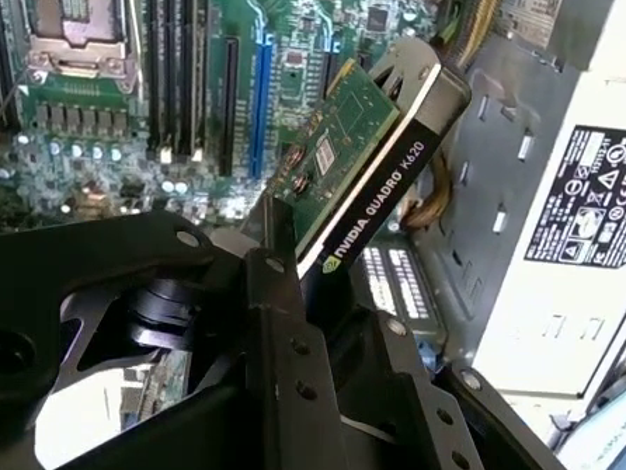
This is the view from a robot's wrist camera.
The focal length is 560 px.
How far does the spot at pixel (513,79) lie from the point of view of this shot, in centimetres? 28.3 centimetres
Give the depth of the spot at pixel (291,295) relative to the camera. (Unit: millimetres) 113 millimetres
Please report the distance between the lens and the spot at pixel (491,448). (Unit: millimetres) 102 millimetres
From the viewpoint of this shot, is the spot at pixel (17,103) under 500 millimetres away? yes
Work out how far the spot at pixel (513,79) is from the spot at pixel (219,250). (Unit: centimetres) 21.8 centimetres
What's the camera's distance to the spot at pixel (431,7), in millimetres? 344 millimetres
